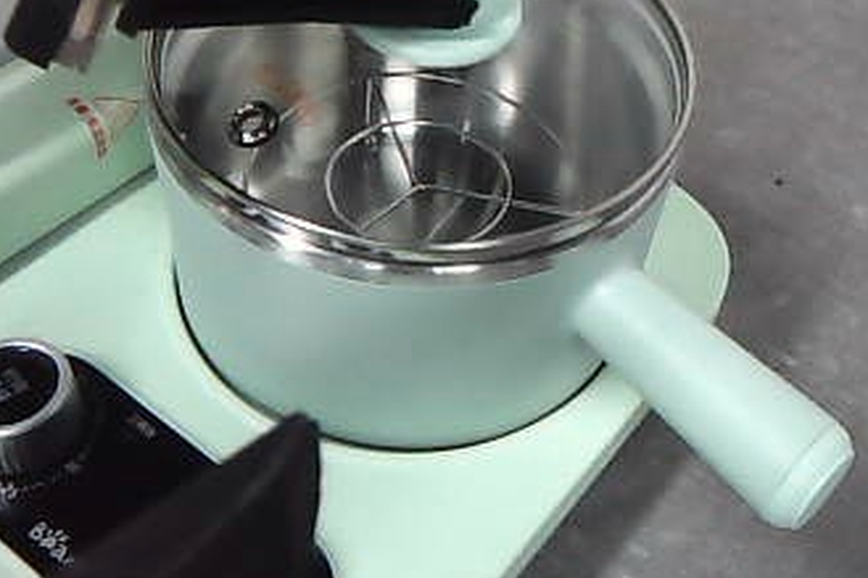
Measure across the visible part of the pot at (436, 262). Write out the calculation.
Real span ≈ 14.2 cm
Edge pixels: (225, 378), (664, 199)
Span in pixels = √((664 − 225)² + (378 − 199)²) = 474 px
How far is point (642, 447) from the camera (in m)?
0.433
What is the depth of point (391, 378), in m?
0.328
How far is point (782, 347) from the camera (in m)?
0.474
